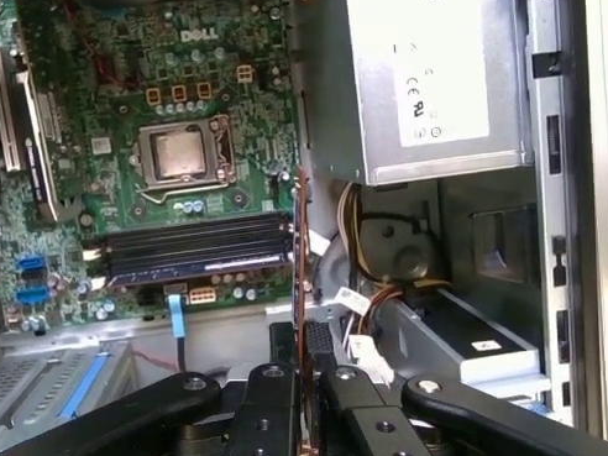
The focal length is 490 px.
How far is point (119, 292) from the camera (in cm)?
36.9
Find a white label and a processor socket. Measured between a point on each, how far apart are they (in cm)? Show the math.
White label: pixel (439, 53), depth ~ 22.3 cm
Processor socket: pixel (183, 156), depth ~ 35.5 cm
Gap across the image ~ 14.2 cm
Depth gap = 35.5 - 22.3 = 13.2 cm
Total distance = sqrt(gap across the image**2 + depth gap**2) = sqrt(14.2**2 + 13.2**2) = 19.4 cm
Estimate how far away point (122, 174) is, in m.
0.360
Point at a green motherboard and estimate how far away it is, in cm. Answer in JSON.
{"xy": [120, 78], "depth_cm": 35.1}
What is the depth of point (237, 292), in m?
0.366
